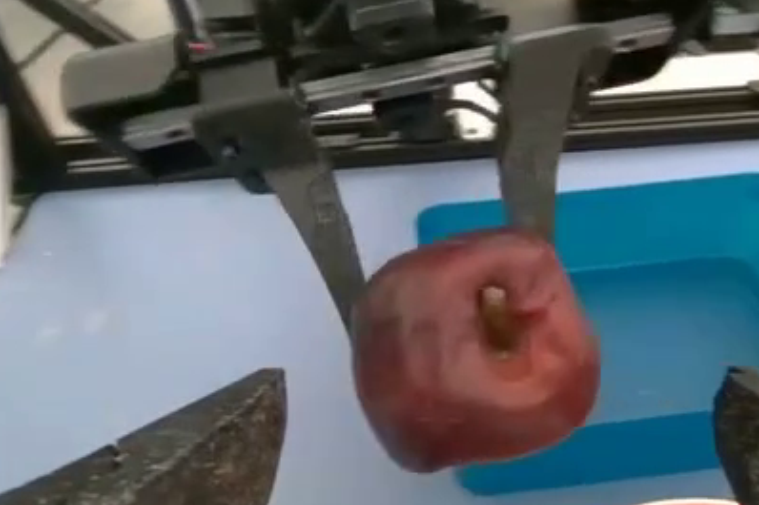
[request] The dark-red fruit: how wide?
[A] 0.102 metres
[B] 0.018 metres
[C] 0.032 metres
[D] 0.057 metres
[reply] D
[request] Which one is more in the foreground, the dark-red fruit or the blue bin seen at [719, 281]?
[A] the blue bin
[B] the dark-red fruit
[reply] B
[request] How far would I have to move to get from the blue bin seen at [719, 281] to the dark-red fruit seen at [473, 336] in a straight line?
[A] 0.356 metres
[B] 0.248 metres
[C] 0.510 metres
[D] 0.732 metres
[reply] A
